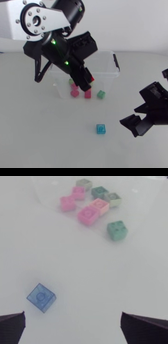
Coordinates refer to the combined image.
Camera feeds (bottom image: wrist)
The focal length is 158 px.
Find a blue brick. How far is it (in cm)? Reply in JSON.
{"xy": [41, 297], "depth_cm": 22.8}
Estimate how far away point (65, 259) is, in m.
0.280
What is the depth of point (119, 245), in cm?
29.2
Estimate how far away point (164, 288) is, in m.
0.248
